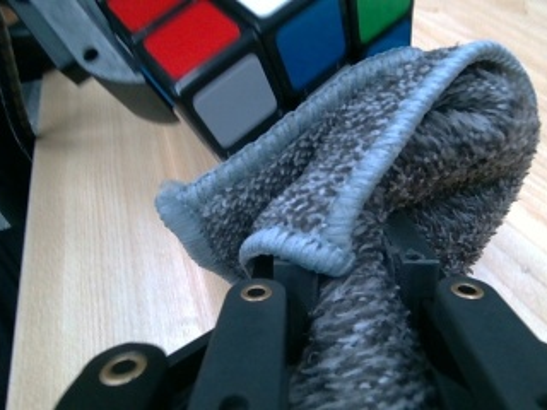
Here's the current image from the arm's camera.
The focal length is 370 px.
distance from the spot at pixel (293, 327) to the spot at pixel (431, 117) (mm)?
62
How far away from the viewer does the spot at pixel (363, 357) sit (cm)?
7
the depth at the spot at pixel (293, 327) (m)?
0.07
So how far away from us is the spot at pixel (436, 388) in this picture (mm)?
66
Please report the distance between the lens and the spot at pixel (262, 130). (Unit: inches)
4
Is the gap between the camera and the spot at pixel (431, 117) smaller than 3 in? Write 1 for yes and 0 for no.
0
